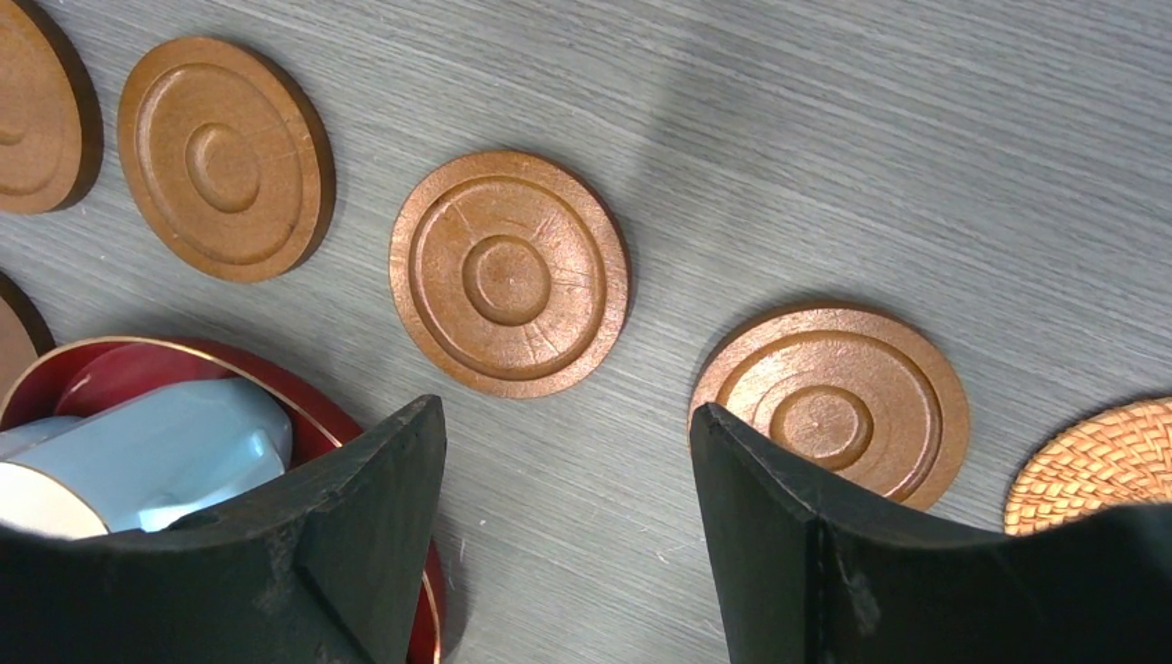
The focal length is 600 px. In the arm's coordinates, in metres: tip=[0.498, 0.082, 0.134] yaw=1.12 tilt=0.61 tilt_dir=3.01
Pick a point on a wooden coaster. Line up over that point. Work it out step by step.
Wooden coaster: at (221, 132)
Where the gripper would land: (626, 309)
Error right in the image ~ -0.188 m
Error up in the image ~ 0.074 m
Image right, in the arm's axes = (cos(yaw), sin(yaw)) = (cos(1.12), sin(1.12)) = (0.436, 0.900)
Image up, in the arm's axes = (-sin(yaw), cos(yaw)) = (-0.900, 0.436)
Move = error right * image right + error up * image up = -0.188 * (0.436, 0.900) + 0.074 * (-0.900, 0.436) = (-0.149, -0.137) m
Target = tip + move = (0.498, 0.082) + (-0.149, -0.137) = (0.349, -0.055) m
Length of the move = sqrt((-0.149)**2 + (-0.137)**2) = 0.202 m
Lined up before the move (within 0.02 m)? 0.202 >= 0.02, so no
